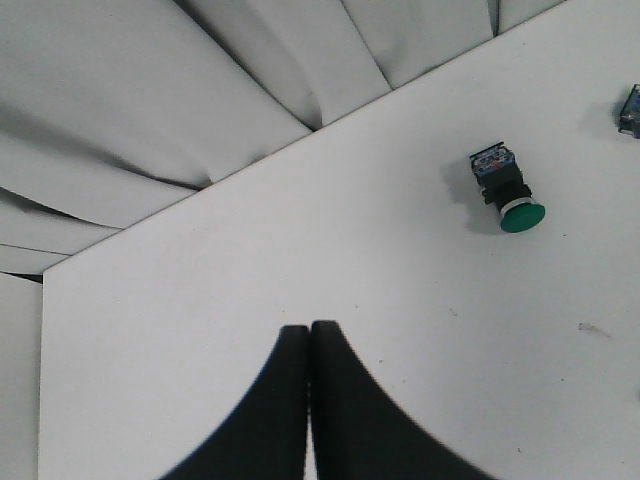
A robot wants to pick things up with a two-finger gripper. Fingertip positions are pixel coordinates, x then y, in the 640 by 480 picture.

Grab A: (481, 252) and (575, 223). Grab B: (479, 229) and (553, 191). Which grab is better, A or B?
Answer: B

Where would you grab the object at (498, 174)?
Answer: [[473, 205], [535, 176]]

